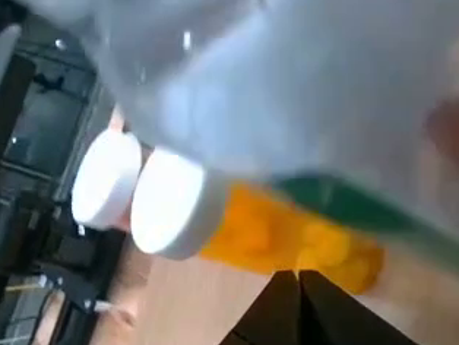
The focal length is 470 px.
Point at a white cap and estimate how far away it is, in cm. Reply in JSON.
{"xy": [110, 165], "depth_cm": 12.7}
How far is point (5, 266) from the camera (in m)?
0.495
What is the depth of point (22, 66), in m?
0.844
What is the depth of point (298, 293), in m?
0.092
